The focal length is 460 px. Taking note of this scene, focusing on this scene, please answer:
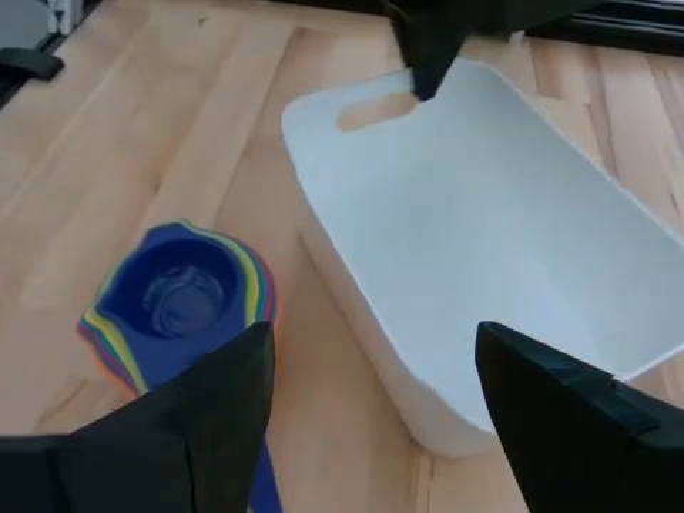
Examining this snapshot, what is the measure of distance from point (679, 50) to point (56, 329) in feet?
1.932

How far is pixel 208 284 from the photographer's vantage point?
0.674 ft

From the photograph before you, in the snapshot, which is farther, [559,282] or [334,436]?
[559,282]

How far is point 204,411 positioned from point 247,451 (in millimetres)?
23

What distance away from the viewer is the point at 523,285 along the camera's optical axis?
279 mm

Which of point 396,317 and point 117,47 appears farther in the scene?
point 117,47

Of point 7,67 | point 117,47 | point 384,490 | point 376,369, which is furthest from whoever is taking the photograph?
point 117,47

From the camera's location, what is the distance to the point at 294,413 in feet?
0.767

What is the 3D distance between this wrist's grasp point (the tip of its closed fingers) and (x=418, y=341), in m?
0.155

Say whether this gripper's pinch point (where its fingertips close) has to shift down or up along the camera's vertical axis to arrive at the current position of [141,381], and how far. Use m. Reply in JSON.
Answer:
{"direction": "down", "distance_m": 0.026}

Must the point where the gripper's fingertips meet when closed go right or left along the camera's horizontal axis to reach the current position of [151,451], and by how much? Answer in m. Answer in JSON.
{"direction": "left", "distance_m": 0.030}

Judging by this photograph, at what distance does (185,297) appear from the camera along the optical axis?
204mm

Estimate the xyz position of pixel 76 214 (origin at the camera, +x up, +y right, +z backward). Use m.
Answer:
(0.028, -0.175, -0.300)

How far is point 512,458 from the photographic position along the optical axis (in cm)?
9.0

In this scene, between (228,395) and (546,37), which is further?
(546,37)

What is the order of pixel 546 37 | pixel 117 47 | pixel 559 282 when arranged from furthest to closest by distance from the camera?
1. pixel 546 37
2. pixel 117 47
3. pixel 559 282

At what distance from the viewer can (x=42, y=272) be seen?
27.2 centimetres

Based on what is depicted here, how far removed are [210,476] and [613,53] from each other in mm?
541

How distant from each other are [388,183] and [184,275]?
5.93 inches

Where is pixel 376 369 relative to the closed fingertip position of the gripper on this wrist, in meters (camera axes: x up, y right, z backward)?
(-0.041, 0.008, -0.136)

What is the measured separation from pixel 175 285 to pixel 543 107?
35.1cm

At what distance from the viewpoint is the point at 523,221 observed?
11.50 inches

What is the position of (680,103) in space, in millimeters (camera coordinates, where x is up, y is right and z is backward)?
(140, 308, -418)

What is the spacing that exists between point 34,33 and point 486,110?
1.346ft

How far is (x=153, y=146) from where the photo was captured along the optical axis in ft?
1.127

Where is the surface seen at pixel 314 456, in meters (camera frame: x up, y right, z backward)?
(-0.097, -0.013, -0.222)

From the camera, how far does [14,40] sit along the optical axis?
0.411 m
